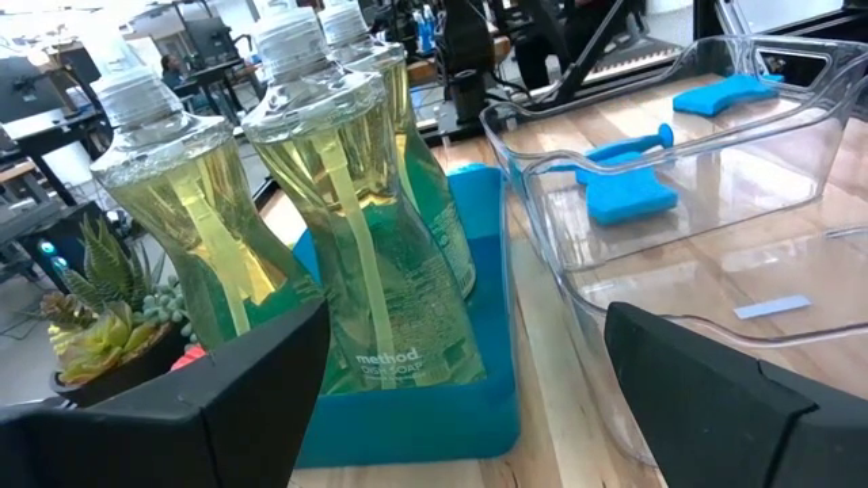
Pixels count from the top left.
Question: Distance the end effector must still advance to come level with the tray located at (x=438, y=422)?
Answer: 8.9 cm

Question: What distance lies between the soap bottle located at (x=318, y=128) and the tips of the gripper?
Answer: 10.3 cm

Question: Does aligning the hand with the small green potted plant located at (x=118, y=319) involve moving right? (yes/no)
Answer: no

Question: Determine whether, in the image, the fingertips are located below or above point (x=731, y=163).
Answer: below

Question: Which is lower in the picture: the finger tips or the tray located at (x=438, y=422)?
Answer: the tray located at (x=438, y=422)

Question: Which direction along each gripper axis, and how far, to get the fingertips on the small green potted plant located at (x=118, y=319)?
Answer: left by 25.6 cm, down by 11.0 cm, forward by 19.9 cm

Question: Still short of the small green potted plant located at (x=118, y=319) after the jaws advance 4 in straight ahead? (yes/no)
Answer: yes

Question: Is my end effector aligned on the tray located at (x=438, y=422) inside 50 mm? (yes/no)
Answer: no

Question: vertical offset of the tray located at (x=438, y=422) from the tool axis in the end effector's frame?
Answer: down by 11.0 cm

